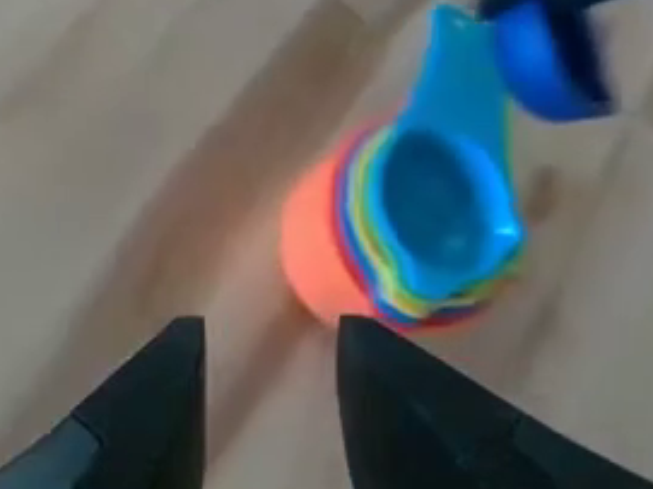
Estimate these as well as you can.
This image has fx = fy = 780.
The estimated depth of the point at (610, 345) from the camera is 41.5 cm.
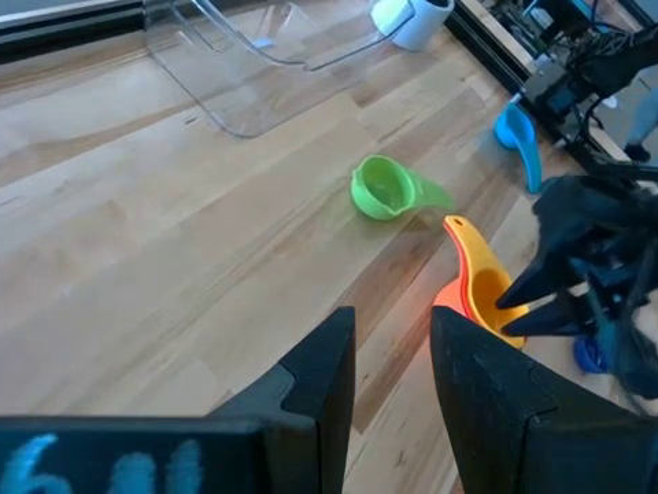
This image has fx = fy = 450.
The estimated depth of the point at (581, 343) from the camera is 49.1 cm.
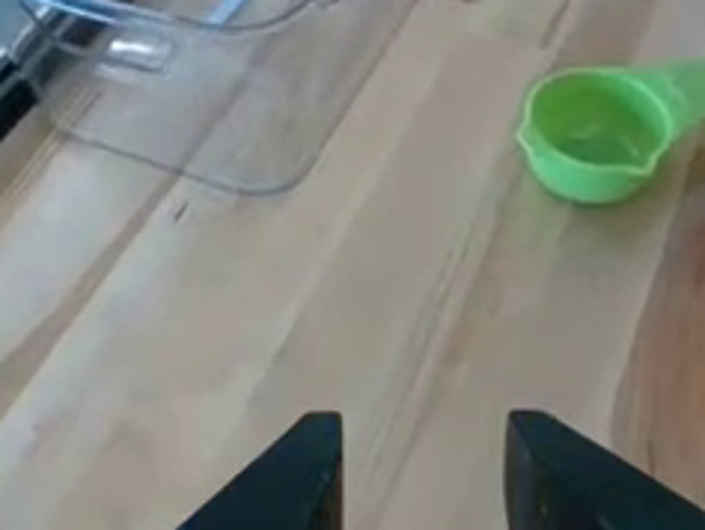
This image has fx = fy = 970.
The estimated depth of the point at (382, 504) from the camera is 35.9 cm.
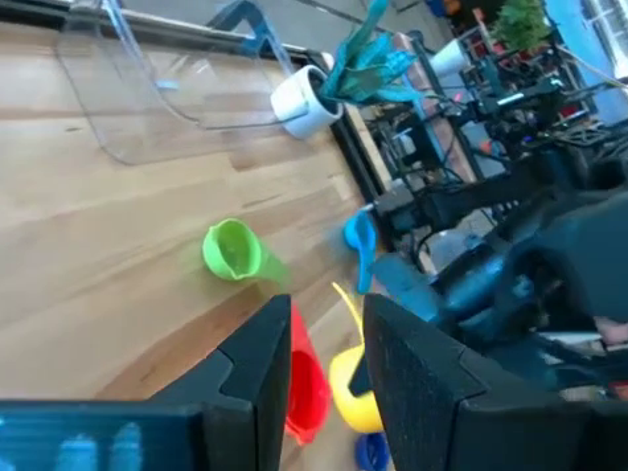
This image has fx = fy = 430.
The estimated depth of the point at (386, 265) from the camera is 26.3 cm.
